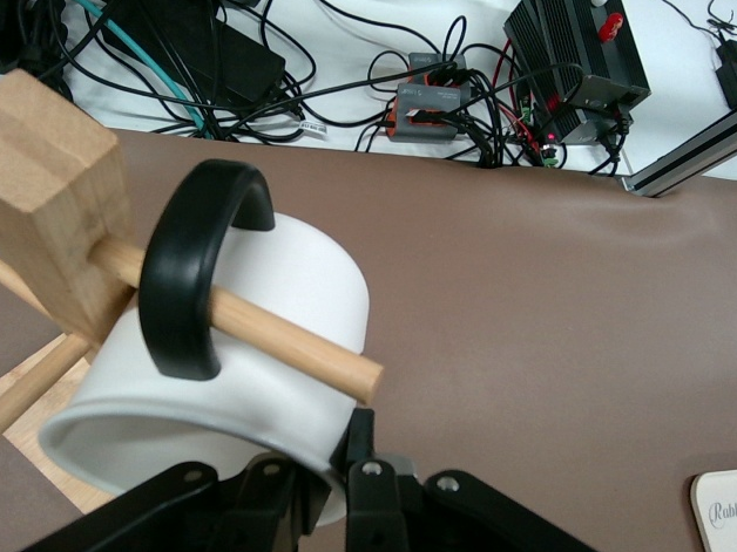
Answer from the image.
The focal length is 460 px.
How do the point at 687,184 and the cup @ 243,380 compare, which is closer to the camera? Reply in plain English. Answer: Closer: the cup @ 243,380
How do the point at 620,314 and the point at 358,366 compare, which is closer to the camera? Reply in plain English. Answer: Closer: the point at 358,366
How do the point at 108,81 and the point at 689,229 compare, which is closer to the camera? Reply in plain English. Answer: Closer: the point at 108,81
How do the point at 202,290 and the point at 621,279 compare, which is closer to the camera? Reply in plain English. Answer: Closer: the point at 202,290
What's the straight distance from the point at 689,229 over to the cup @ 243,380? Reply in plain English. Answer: I get 83.6 centimetres.
